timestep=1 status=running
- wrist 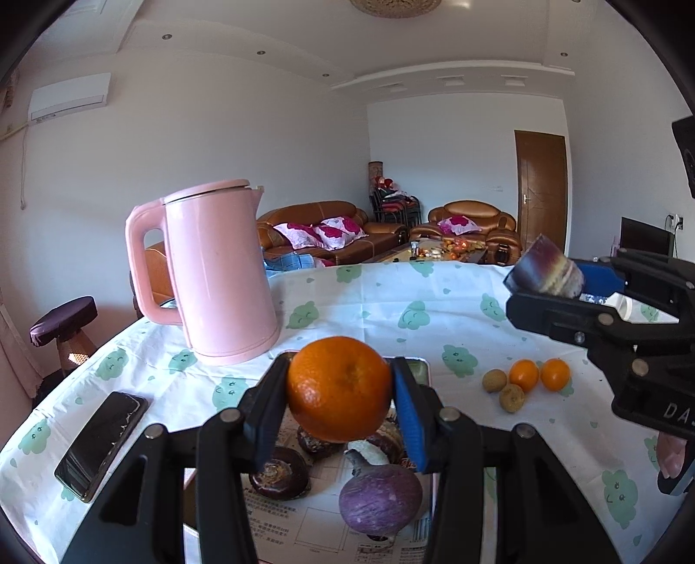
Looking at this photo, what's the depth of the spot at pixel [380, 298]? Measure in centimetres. Maybe 42.6 centimetres.
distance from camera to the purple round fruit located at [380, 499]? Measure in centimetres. About 11.0 centimetres.
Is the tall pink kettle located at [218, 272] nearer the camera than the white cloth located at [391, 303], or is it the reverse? The tall pink kettle, I think.
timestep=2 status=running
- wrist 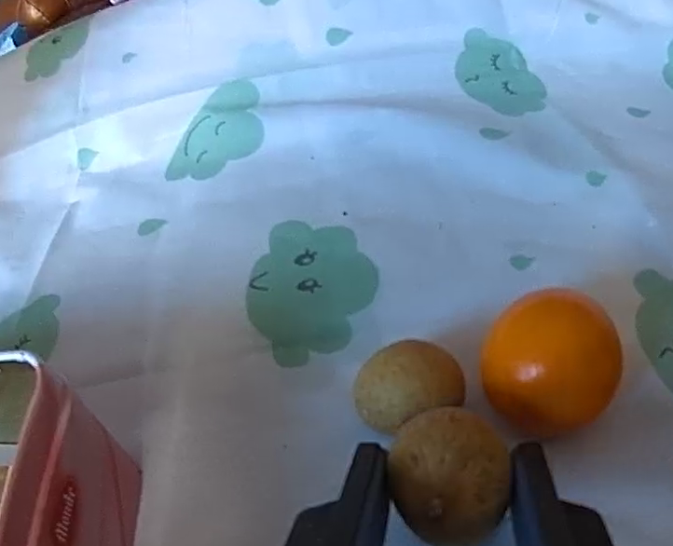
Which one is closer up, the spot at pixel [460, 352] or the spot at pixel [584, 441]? The spot at pixel [584, 441] is nearer.
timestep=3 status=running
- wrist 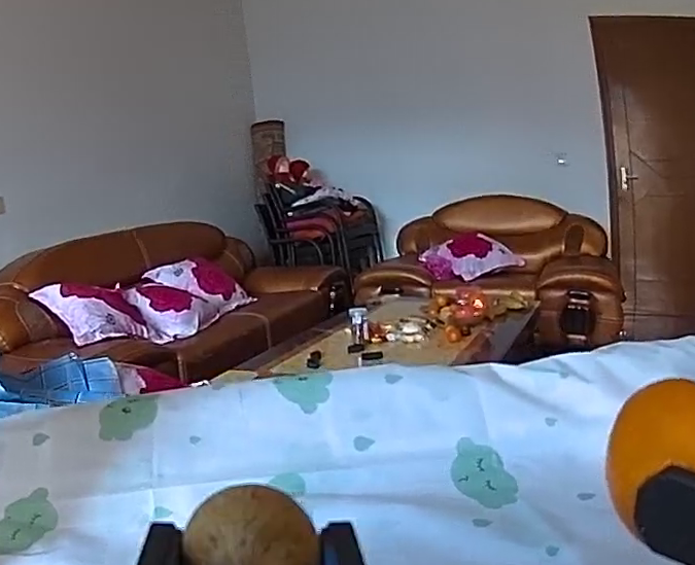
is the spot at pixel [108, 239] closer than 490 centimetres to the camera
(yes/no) Yes
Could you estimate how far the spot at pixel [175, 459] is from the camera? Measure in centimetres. I'd say 40.8 centimetres.
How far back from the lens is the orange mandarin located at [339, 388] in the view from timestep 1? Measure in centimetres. Maybe 9.3 centimetres.
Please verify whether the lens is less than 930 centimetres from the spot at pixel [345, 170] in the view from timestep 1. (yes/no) Yes
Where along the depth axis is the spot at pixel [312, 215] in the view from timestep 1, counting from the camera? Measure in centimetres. 302.4 centimetres or so.
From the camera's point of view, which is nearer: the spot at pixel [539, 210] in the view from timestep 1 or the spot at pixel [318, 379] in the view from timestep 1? Looks like the spot at pixel [318, 379] in the view from timestep 1.
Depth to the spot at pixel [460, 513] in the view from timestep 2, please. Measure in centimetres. Maybe 9.7 centimetres.
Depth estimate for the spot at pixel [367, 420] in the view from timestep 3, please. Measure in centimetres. It's 44.1 centimetres away.
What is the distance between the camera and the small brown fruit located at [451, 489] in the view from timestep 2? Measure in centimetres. It's roughly 9.9 centimetres from the lens.
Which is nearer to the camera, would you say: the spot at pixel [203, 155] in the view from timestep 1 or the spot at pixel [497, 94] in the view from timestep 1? The spot at pixel [203, 155] in the view from timestep 1 is closer to the camera.
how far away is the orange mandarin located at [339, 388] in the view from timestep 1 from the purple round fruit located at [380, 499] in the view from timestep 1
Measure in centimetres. Best guess: 8.0 centimetres.
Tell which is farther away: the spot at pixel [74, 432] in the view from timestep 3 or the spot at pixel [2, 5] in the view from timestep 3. Probably the spot at pixel [2, 5] in the view from timestep 3.
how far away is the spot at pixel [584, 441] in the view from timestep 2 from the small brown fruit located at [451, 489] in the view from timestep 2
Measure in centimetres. 5.1 centimetres or so.
